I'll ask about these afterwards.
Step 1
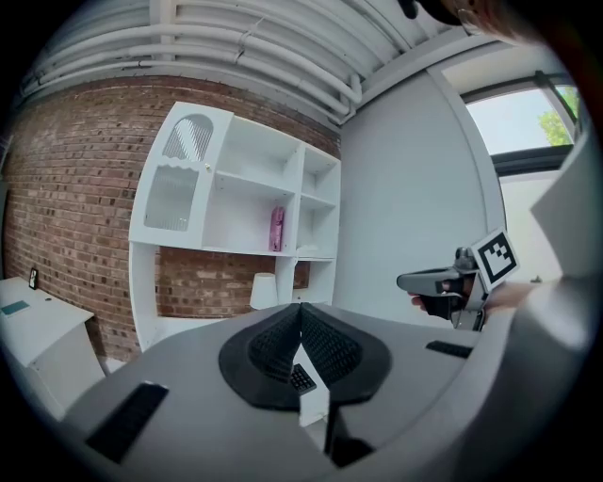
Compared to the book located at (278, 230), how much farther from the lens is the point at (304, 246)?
Around 16.8 cm deeper.
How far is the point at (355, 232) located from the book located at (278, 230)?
Looks like 68.2 cm.
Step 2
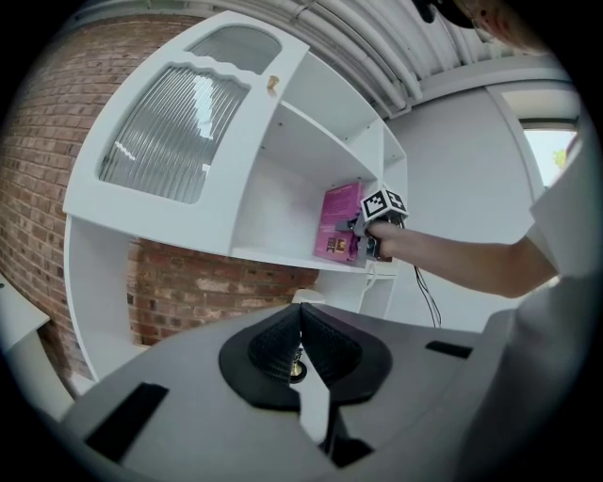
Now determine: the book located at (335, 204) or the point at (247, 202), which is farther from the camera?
I think the book located at (335, 204).
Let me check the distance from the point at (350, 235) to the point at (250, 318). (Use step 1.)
The distance is about 117.4 cm.
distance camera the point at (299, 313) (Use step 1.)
Looks like 10.3 cm.
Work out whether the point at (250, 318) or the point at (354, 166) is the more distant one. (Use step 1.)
The point at (354, 166).
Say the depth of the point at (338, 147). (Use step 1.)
Depth: 131.0 cm.
